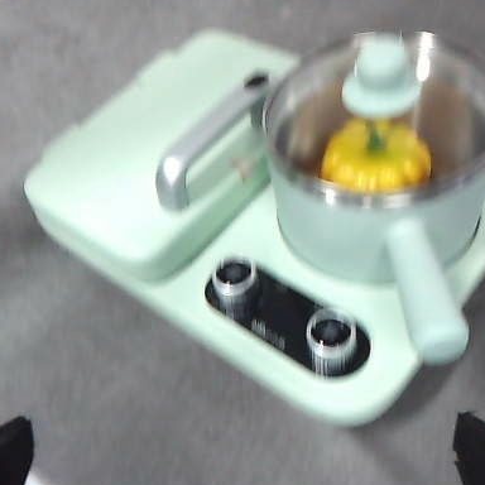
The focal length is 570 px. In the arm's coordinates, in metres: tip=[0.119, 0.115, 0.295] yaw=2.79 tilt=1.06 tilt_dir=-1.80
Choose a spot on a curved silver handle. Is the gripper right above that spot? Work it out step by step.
Curved silver handle: pixel (250, 96)
Going straight down, the gripper lands: below the picture
Gap right in the picture ≈ -0.022 m
Gap up in the picture ≈ 0.345 m
Picture right, in the arm's axes = (cos(yaw), sin(yaw)) = (cos(2.79), sin(2.79)) = (-0.939, 0.344)
Picture up, in the arm's axes = (-sin(yaw), cos(yaw)) = (-0.344, -0.939)
Move = gap right × picture right + gap up × picture up = -0.022 × (-0.939, 0.344) + 0.345 × (-0.344, -0.939) = (-0.098, -0.332) m
Goal = tip + move = (0.119, 0.115) + (-0.098, -0.332) = (0.021, -0.217) m
Length of the move = √((-0.098)² + (-0.332)²) = 0.346 m
Lined up (within 0.02 m)? 0.346 ≥ 0.02, so no
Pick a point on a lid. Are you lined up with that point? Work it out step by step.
Lid: pixel (331, 77)
Going straight down, the gripper lands: below the picture
Gap right in the picture ≈ 0.039 m
Gap up in the picture ≈ 0.334 m
Picture right, in the arm's axes = (cos(yaw), sin(yaw)) = (cos(2.79), sin(2.79)) = (-0.939, 0.344)
Picture up, in the arm's axes = (-sin(yaw), cos(yaw)) = (-0.344, -0.939)
Move = gap right × picture right + gap up × picture up = 0.039 × (-0.939, 0.344) + 0.334 × (-0.344, -0.939) = (-0.152, -0.300) m
Goal = tip + move = (0.119, 0.115) + (-0.152, -0.300) = (-0.033, -0.185) m
Length of the move = √((-0.152)² + (-0.300)²) = 0.336 m
Lined up (within 0.02 m)? 0.336 ≥ 0.02, so no
